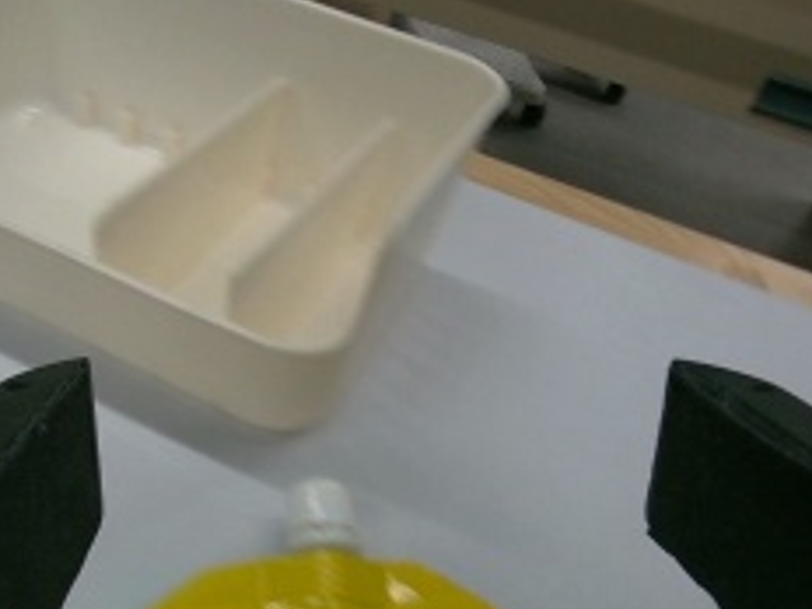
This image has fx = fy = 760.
Operator: How about the white screw cap at (x=323, y=526), does it exceed 4cm across? Return a boolean.
Robot: false
Operator: The cream divided container at (x=134, y=138) to the white screw cap at (x=323, y=526), how far?
Robot: ~23.3cm
Operator: For the cream divided container at (x=134, y=138) and the white screw cap at (x=323, y=526), which is farther from the camera?
Robot: the cream divided container
